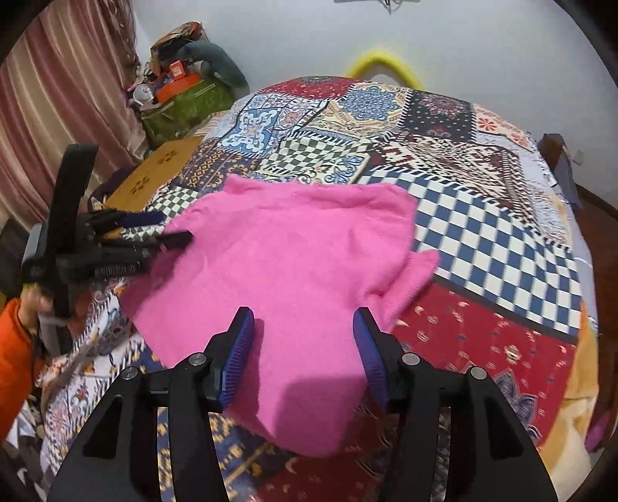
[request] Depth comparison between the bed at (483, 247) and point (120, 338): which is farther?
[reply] point (120, 338)
